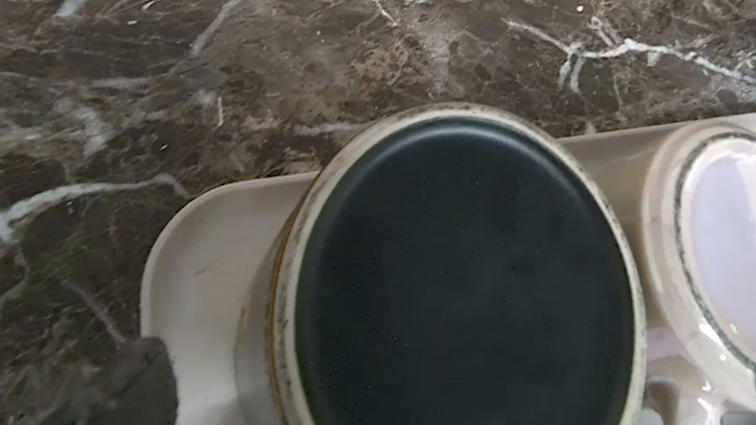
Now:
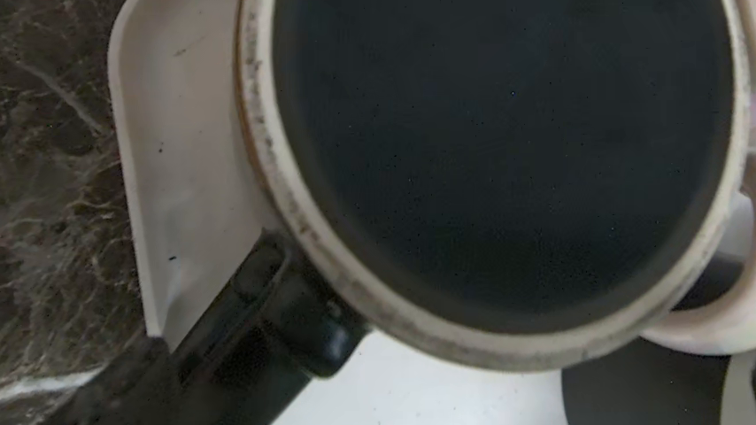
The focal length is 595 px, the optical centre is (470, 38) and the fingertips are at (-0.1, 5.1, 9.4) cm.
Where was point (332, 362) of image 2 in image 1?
out of view
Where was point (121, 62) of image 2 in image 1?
[153, 284]
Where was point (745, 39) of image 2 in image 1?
[643, 291]
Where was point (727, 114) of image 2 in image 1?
[628, 354]
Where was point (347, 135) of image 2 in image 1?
[343, 376]
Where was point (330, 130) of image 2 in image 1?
[332, 373]
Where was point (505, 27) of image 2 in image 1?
[459, 286]
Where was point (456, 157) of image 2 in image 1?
[419, 392]
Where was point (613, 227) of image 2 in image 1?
out of view
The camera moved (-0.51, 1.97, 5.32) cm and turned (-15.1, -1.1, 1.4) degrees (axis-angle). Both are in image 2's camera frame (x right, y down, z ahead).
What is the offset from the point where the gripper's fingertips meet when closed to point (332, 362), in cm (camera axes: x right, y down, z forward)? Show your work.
Same point in image 1: out of view, so can't triangulate
Estimated depth ≈ 9.9 cm
Right of the camera ≈ -2.3 cm
Down from the camera ≈ 5.0 cm
From the fingertips = (right, down, depth) - fingertips = (-2.3, 5.0, 9.9) - (-0.1, 5.1, 9.4) = (-2.2, -0.1, 0.5) cm
Is that point where the fingertips would close? maybe
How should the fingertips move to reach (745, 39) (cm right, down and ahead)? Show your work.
Same point in image 1: (643, 291)
Lens distortion: small
With the camera's turn undone = (643, 291) rotated by (15.1, 1.1, -1.4) degrees = (647, 118)
Shift in x = 647 - 745 = -98 px
Pixels from centre = 647 - 470 = 177 px
Depth = (focal length × move right - pixels from centre × move ahead) / shift = (595 × (-0.51) - 177 × 5.32) / (-98) = (-303.45 - 941.64) / (-98) = -1245.09 / (-98) = 12.7 cm
Right of the camera = (x - centre x) × depth / focal length = (745 - 470) × 12.7 / 595 = 5.9 cm
Down from the camera = (y - centre y) × depth / focal length = (39 - 38) × 12.7 / 595 = 0.0 cm
From the fingertips = (right, down, depth) - fingertips = (5.9, 0.0, 12.7) - (-0.1, 5.1, 9.4) = (6.0, -5.1, 3.3) cm
Is that point where the fingertips would close? no
